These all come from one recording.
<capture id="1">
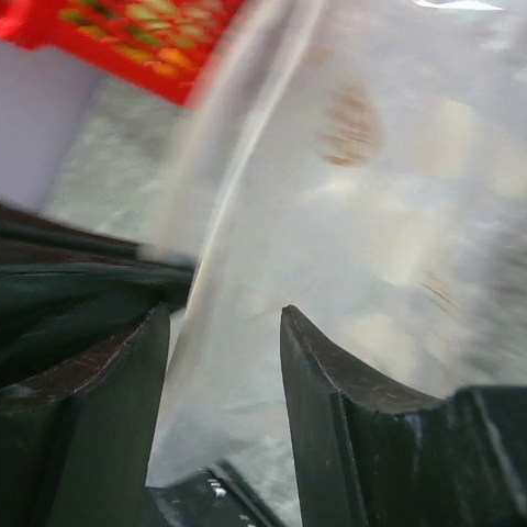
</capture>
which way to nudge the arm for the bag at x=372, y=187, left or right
right
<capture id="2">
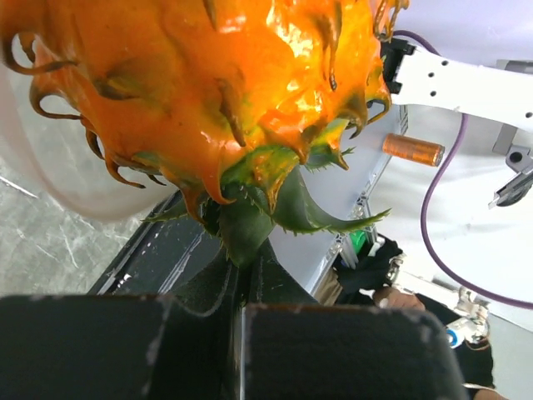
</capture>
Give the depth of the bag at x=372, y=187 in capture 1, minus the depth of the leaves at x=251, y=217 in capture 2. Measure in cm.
27.6
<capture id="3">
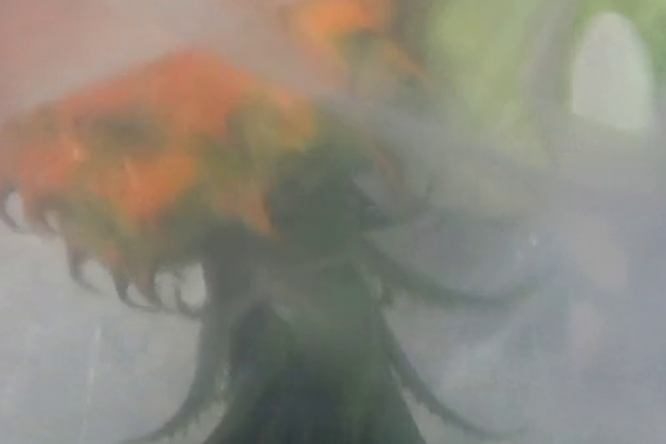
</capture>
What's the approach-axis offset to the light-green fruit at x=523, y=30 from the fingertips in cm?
13.4
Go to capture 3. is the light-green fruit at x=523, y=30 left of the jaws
No.
